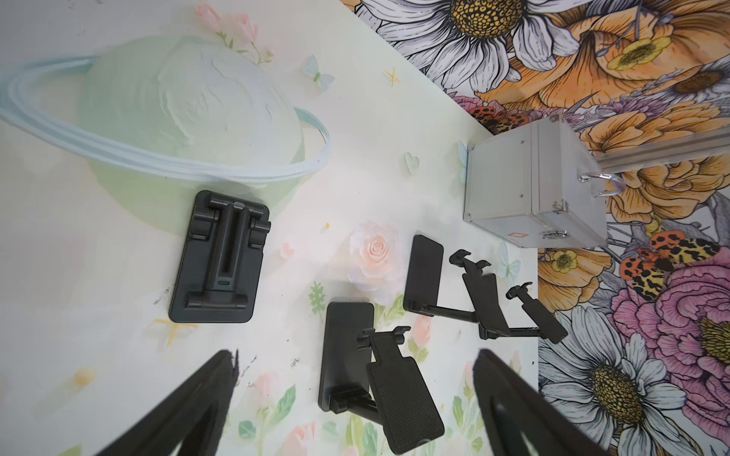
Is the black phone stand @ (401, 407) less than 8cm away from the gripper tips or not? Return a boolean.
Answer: false
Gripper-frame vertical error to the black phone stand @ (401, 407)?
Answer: 16.1cm down
